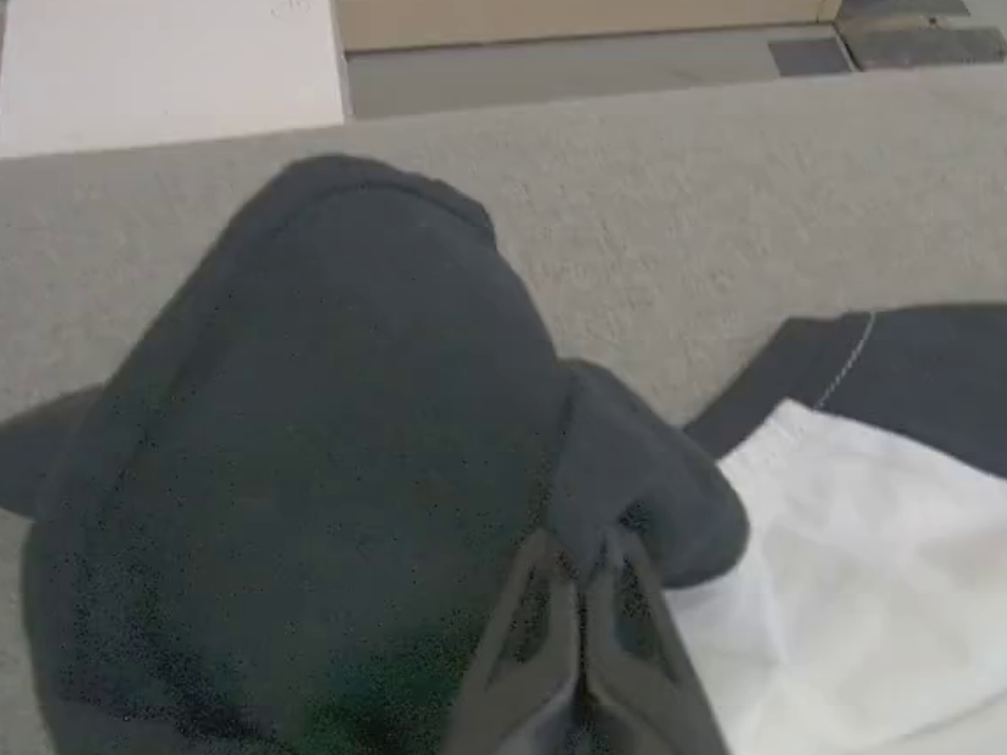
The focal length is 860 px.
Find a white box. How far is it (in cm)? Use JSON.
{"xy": [166, 20], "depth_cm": 58.8}
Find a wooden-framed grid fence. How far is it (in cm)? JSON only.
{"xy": [571, 2], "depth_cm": 76.9}
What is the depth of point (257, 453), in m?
0.144
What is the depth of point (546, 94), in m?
0.780
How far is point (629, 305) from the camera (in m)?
0.245
